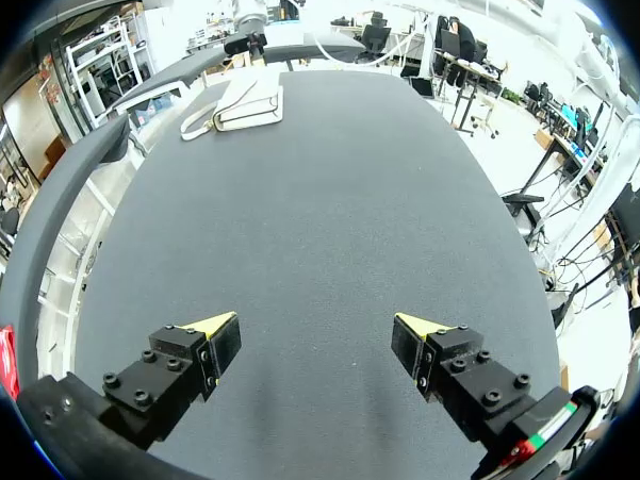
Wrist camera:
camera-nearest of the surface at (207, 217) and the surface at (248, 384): The surface at (248, 384)
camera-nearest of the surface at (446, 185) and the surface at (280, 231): The surface at (280, 231)
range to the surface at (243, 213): 27.8 centimeters
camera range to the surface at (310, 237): 25.7 centimeters
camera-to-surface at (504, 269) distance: 22.8 centimeters
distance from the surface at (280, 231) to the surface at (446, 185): 26.1 centimeters
